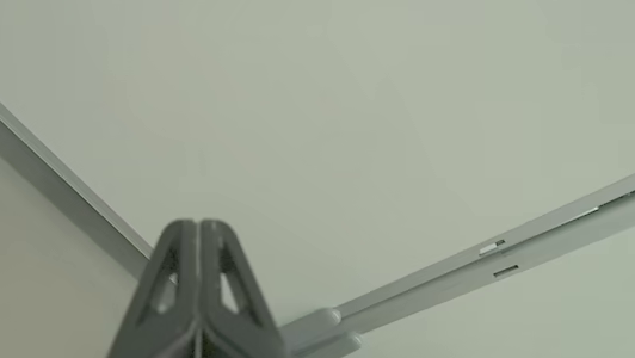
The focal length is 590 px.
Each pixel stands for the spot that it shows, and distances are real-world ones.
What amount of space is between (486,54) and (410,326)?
0.43 meters

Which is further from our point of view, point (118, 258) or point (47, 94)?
point (118, 258)

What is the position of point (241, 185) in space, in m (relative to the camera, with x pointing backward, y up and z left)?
(-0.761, -0.008, 0.097)

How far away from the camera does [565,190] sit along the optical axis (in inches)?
32.12

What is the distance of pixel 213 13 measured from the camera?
630 mm

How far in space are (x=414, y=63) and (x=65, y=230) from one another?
1.620ft

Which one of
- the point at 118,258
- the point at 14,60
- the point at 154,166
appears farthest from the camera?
the point at 118,258

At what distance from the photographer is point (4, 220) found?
2.182 feet

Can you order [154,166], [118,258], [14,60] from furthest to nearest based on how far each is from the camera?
[118,258], [154,166], [14,60]

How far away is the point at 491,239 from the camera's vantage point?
853 mm

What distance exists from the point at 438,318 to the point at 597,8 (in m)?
0.47

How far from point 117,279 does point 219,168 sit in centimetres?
24.0

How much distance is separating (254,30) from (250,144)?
145mm

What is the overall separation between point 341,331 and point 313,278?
0.380ft

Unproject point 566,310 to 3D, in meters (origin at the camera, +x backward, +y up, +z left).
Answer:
(-0.931, -0.192, -0.350)

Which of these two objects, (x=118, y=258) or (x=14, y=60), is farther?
(x=118, y=258)

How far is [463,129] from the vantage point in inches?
29.51

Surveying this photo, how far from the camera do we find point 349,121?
0.73 metres

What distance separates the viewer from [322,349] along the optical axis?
931 millimetres

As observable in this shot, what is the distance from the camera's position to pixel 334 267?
0.86m

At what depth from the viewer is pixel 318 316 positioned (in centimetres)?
90.3

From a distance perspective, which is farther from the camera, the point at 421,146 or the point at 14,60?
the point at 421,146

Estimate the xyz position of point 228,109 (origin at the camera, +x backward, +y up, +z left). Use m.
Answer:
(-0.698, 0.083, 0.104)
